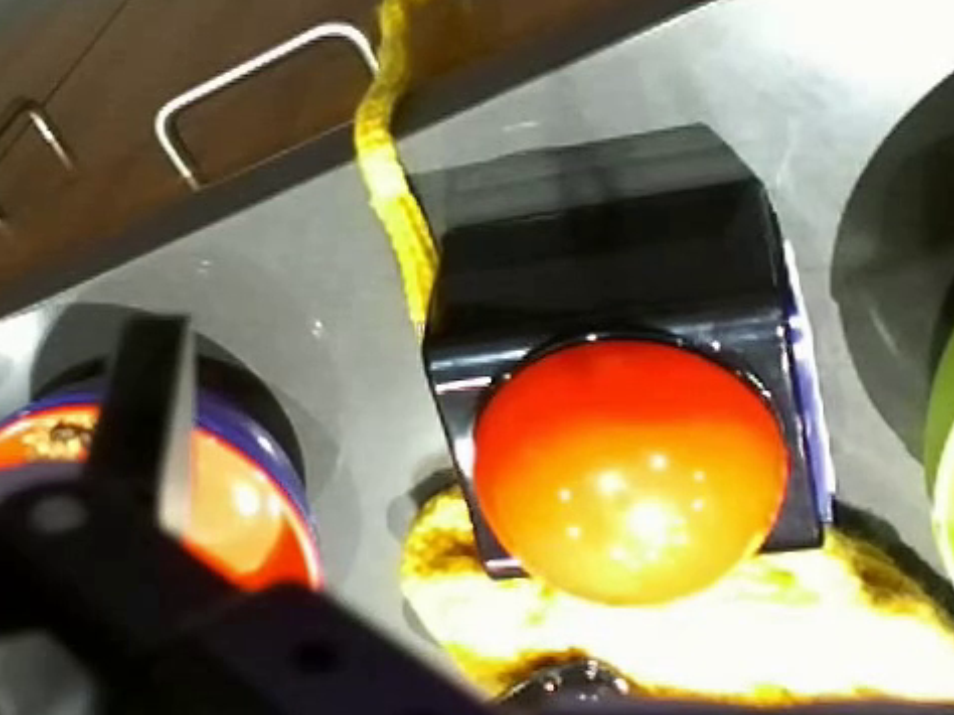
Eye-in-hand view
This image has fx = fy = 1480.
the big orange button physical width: 9.2 centimetres
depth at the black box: 47.3 centimetres
